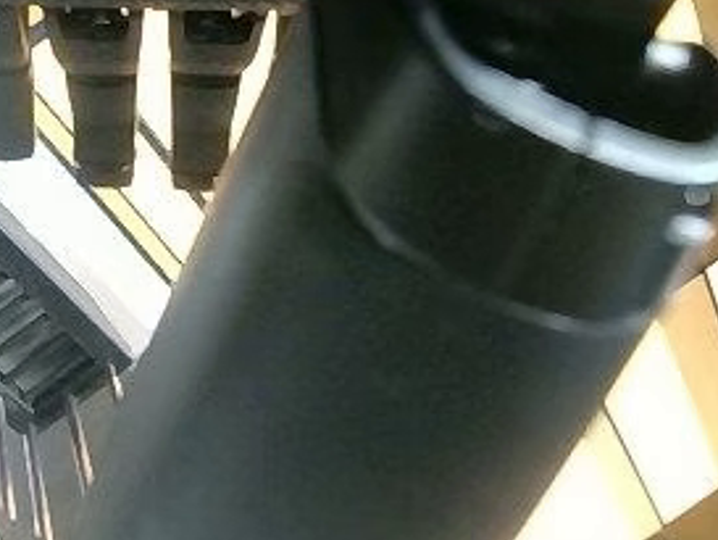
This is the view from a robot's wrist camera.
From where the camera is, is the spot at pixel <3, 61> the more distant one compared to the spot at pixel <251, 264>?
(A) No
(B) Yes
(B)
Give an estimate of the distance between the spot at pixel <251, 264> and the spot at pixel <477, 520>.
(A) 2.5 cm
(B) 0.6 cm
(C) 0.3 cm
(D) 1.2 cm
(A)
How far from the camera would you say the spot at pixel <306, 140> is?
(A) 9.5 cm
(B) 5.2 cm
(B)
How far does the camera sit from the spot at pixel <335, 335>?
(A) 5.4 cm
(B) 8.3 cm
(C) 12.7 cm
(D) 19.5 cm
(A)
